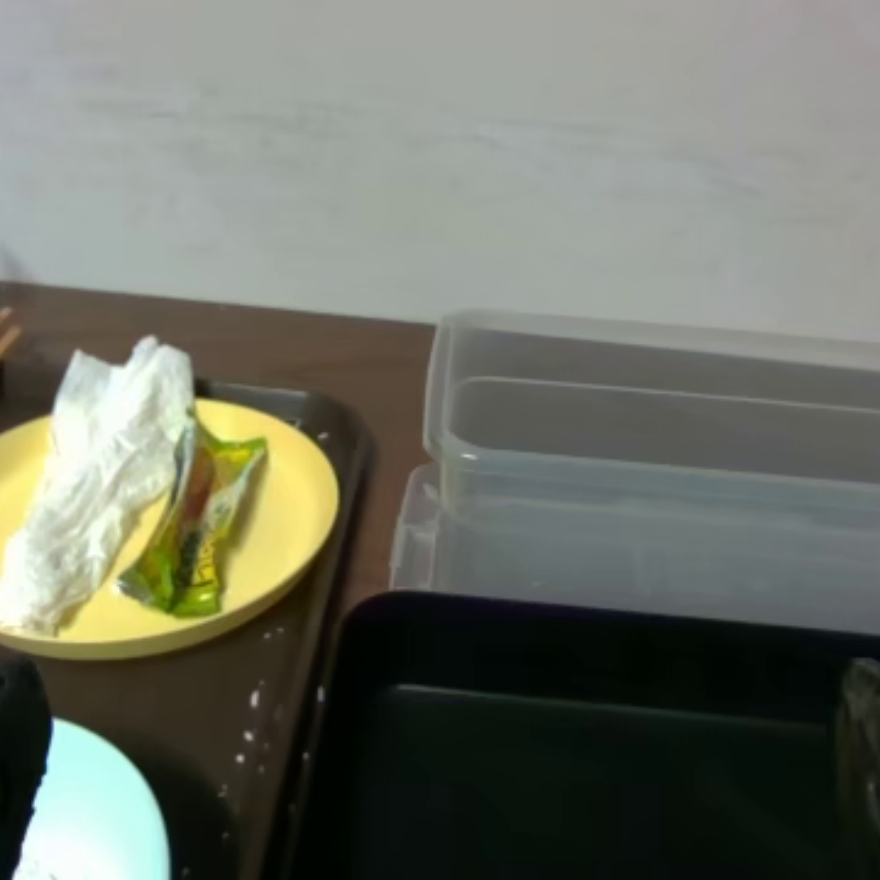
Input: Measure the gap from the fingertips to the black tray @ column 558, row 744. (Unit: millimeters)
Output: Looks like 214 millimeters.
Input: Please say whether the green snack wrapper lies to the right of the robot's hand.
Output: no
